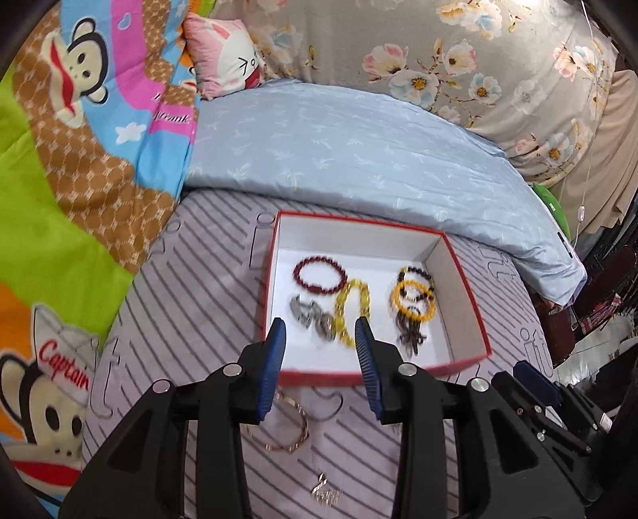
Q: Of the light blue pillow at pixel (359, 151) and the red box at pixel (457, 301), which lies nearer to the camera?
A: The red box is closest.
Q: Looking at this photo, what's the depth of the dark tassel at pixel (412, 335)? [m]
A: 0.266 metres or so.
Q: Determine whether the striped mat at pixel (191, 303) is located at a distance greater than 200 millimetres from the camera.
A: Yep.
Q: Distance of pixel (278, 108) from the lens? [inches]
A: Maybe 24.0 inches.
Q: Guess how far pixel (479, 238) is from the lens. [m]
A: Roughly 0.415 metres from the viewpoint.
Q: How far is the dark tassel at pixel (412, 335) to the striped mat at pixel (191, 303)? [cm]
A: 25.9 centimetres
